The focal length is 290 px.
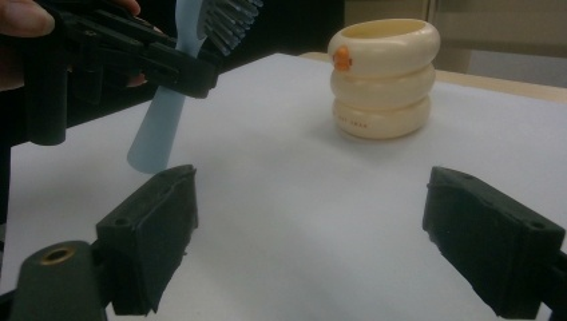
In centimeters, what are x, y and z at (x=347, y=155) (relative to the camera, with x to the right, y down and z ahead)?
(6.3, -0.4, 28.7)

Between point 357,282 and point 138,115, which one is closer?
point 357,282

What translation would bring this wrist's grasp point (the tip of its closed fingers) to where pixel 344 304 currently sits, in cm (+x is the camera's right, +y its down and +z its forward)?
(2.7, 7.7, 5.6)

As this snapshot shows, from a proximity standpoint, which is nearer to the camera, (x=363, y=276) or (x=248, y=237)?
(x=363, y=276)

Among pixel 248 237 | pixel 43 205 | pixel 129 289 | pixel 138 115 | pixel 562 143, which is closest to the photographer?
pixel 129 289

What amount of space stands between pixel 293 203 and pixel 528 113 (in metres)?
0.270

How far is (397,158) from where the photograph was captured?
271mm

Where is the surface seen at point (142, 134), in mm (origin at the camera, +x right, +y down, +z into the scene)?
(-103, -19, 213)

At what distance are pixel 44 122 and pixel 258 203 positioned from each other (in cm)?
17.0

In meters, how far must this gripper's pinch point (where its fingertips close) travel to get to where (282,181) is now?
0.157

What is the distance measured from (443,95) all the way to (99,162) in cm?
42.5

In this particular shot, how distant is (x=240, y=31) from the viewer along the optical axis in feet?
0.597

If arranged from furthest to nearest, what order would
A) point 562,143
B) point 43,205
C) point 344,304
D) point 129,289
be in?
point 43,205 > point 562,143 > point 344,304 > point 129,289

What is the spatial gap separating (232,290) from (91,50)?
16.6 centimetres

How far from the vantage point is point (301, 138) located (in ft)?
1.067

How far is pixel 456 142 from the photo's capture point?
0.915 ft

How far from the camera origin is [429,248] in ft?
0.625

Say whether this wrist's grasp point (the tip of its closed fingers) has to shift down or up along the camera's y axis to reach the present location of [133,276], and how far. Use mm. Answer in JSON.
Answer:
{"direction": "down", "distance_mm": 20}

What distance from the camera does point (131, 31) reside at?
194mm

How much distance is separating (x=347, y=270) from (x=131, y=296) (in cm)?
14.7

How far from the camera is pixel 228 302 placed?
7.05 inches

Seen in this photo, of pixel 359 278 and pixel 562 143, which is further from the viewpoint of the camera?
pixel 562 143

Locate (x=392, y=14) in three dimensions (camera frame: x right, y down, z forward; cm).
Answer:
(56.2, -75.2, 148.5)

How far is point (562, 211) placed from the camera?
198mm

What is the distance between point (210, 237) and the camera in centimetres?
22.5

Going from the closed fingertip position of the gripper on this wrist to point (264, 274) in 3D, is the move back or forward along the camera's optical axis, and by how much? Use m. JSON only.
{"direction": "forward", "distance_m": 0.079}

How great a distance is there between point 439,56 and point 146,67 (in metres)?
1.845
